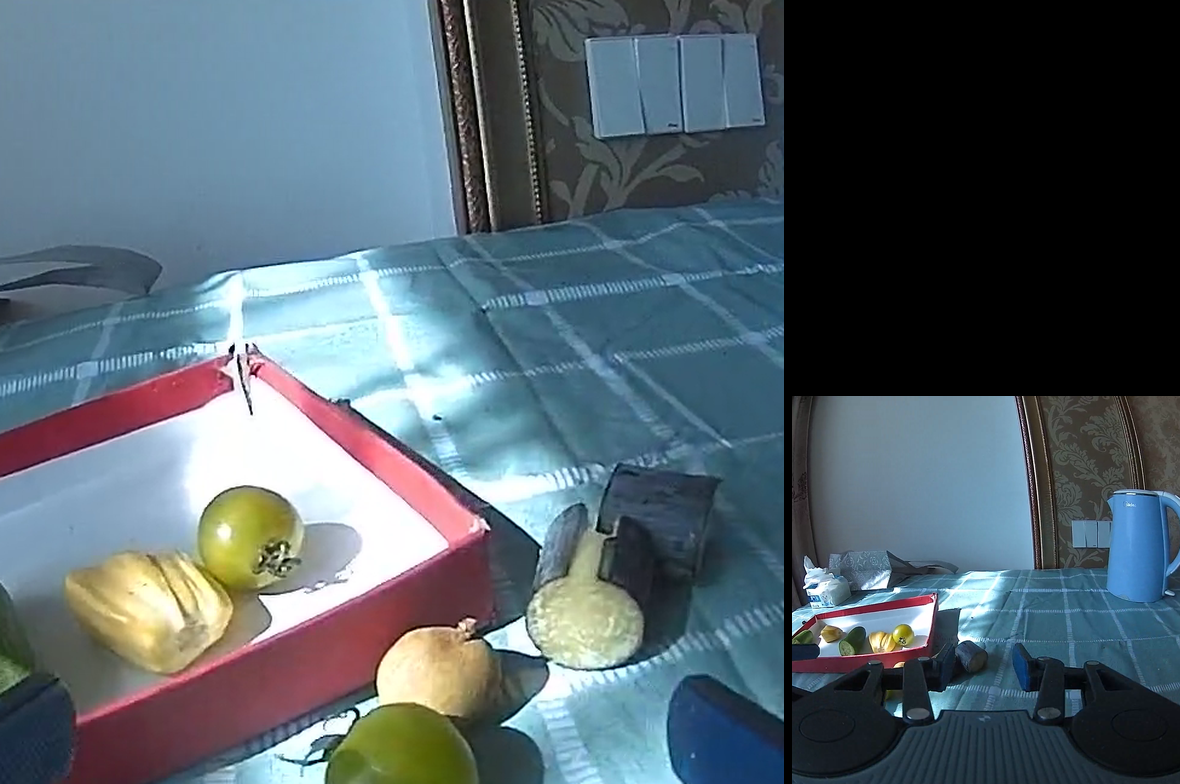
Report the depth value at the green tomato at (249, 538).
Answer: 278 mm
Report the depth value at the red-rimmed white box at (280, 664).
Answer: 222 mm
Report the depth value at the tan round fruit at (439, 670).
Answer: 218 mm
Report the depth value at the surface at (476, 452).
Answer: 367 mm
Report the depth value at the surface at (504, 266).
Answer: 605 mm
Report the depth value at the surface at (410, 487).
Answer: 292 mm
If I'm looking through this camera, how far away is the surface at (46, 651)?
Answer: 269 mm
